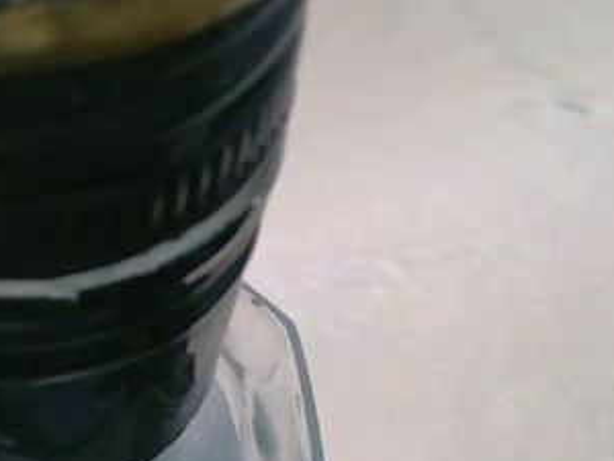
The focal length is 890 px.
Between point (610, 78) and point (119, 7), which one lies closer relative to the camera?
point (119, 7)

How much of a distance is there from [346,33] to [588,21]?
0.101 meters

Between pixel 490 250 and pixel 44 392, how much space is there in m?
0.327

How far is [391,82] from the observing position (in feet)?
1.266

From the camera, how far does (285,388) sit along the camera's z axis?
0.115 m

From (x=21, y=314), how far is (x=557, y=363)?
13.62 inches

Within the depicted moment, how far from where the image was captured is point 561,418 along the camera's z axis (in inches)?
14.93

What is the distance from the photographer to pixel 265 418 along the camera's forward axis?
0.364 ft

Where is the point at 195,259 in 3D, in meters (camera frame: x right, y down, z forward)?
(-0.009, 0.002, 0.067)

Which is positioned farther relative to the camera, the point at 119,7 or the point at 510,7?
the point at 510,7

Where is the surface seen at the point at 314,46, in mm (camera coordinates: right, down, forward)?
(0, -74, 381)

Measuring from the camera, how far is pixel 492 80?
0.396 metres

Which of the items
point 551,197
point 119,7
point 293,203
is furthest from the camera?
point 551,197

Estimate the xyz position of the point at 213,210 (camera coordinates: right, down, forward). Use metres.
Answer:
(-0.007, -0.001, 0.065)

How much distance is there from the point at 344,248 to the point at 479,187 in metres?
0.062

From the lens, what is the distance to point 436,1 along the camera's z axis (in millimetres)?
396

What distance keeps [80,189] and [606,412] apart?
14.29 inches

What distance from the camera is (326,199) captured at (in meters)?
0.372

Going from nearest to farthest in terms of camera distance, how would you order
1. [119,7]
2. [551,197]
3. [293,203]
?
[119,7] < [293,203] < [551,197]

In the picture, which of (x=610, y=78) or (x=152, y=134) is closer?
(x=152, y=134)

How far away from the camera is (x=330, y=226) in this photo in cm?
37.1

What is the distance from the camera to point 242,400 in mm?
111

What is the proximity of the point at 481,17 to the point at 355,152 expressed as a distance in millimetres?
78
